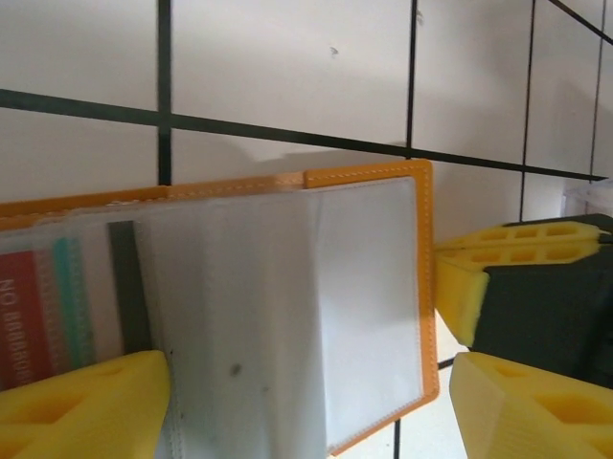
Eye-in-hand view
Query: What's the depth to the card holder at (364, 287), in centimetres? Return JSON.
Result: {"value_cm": 13.8}
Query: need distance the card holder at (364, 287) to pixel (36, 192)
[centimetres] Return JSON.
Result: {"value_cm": 10.2}
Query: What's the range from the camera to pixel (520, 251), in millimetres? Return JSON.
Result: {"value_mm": 139}
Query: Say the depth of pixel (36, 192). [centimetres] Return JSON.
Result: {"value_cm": 8.7}
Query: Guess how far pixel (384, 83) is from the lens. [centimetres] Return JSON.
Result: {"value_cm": 14.8}
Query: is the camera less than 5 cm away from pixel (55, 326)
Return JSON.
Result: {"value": false}
